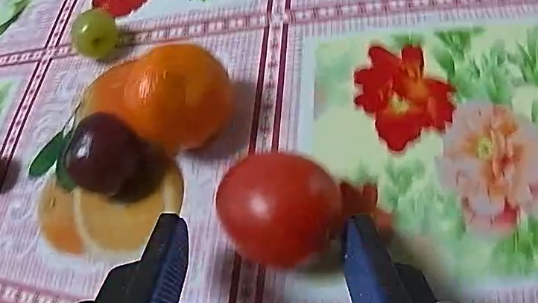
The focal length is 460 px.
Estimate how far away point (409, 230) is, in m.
0.124
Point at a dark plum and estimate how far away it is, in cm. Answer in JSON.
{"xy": [103, 151], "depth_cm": 14.8}
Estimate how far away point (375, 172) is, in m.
0.137
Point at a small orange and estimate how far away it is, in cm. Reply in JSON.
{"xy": [182, 95], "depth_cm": 14.1}
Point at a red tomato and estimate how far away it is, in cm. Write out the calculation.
Location: (279, 211)
Edge pixels: (225, 172), (334, 246)
Apparent size = √((334 − 225)² + (246 − 172)²) = 132 px
True size ≈ 3.5 cm
Distance from the camera = focal length × true size ÷ apparent size = 460 × 3.5 ÷ 132 = 12.2 cm
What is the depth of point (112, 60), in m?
0.201
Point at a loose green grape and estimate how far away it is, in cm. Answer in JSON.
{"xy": [96, 32], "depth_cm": 19.3}
